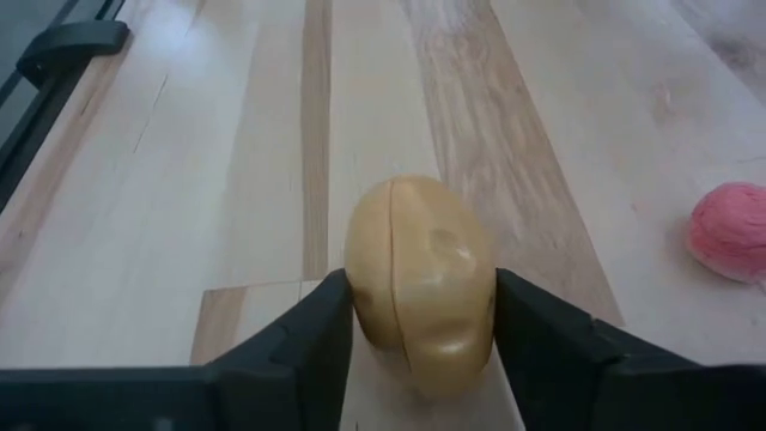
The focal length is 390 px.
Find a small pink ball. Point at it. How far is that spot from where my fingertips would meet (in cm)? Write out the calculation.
Where the fingertips would meet: at (421, 284), depth ≈ 10.9 cm
Small pink ball: at (727, 223), depth ≈ 11.2 cm
Forward = object depth - fingertip depth = 11.2 - 10.9 = 0.3 cm
Right of the fingertips ≈ 9.0 cm
Down from the fingertips ≈ -1.7 cm
Distance = √(forward² + right² + down²) = √(0.3² + 9.0² + (-1.7)²) = 9.2 cm
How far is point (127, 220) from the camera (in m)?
0.16
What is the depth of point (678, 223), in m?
0.13
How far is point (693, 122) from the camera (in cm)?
15.5
